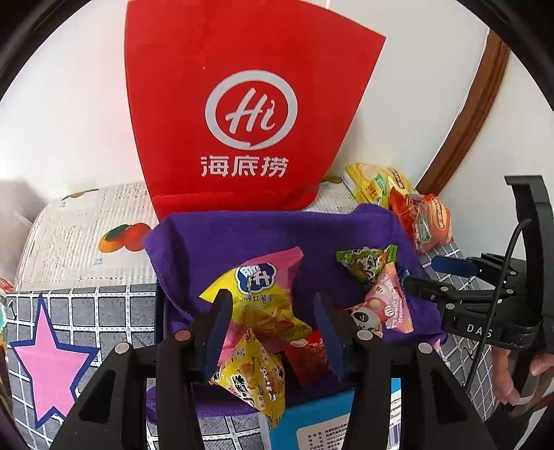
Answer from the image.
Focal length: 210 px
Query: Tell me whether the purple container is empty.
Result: No, it holds packets.
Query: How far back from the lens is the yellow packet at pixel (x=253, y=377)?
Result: 0.114 meters
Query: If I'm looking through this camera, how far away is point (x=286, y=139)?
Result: 0.197 meters
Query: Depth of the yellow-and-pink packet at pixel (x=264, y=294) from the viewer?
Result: 0.156 meters
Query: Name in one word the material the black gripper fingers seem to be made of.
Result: Plastic
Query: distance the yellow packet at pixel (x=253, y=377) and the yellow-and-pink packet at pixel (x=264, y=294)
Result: 0.063 meters
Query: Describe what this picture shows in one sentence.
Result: A black gripper is held over a purple container of colourful packets, with a large red bag behind it and patterned fabric underneath.
